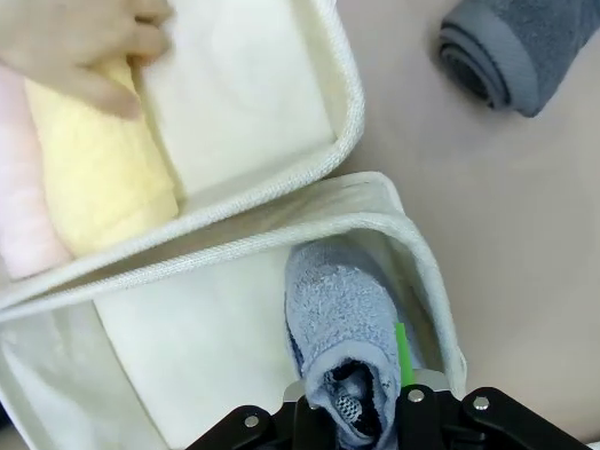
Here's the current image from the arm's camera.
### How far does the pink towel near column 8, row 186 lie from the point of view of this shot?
Roughly 0.236 m from the viewpoint.

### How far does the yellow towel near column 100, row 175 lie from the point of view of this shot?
Roughly 0.230 m from the viewpoint.

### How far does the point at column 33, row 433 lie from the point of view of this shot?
Roughly 0.223 m from the viewpoint.

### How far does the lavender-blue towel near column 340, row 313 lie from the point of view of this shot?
Roughly 0.124 m from the viewpoint.

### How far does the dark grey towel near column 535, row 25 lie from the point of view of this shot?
Roughly 0.186 m from the viewpoint.

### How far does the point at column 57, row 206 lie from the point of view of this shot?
Roughly 0.236 m from the viewpoint.

